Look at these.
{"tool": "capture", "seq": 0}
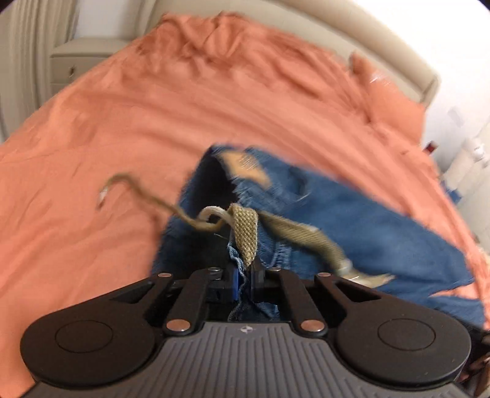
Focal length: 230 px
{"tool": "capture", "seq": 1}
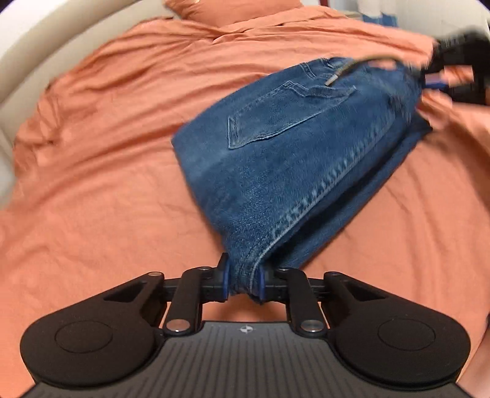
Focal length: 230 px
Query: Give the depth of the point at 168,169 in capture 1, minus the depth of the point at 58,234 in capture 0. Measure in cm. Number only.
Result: 11.2
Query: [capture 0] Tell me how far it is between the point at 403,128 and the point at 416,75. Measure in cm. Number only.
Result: 49.6
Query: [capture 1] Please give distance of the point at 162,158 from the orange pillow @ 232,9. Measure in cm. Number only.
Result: 90.4
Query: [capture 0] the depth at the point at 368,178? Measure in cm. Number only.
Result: 55.2
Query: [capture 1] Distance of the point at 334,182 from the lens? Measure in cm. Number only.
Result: 16.5
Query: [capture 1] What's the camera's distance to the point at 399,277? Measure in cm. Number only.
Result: 15.2
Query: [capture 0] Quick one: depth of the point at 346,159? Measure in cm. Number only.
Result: 56.5
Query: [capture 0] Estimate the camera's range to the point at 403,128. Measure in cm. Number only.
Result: 102.6
